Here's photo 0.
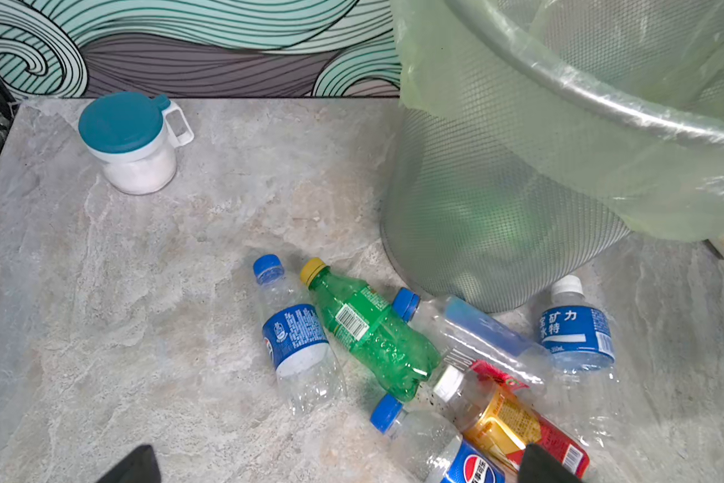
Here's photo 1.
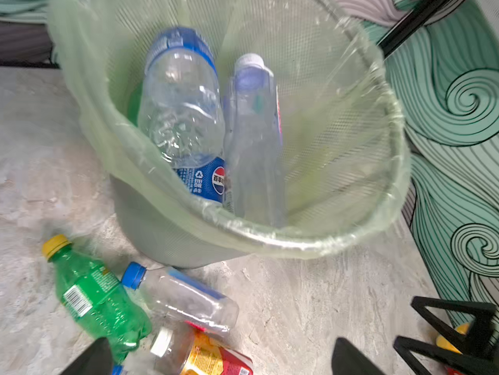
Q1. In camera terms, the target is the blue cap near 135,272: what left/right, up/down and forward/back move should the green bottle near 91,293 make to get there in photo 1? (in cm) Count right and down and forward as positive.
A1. [3.5, -1.1, 4.4]

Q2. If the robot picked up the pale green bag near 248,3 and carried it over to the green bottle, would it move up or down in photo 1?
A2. down

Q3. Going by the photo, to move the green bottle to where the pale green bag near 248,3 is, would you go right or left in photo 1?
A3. right

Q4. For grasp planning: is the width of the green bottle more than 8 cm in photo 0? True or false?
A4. false

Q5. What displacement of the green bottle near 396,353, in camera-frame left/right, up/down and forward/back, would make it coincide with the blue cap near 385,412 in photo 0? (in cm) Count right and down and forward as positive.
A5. [-1.2, 4.6, -1.4]

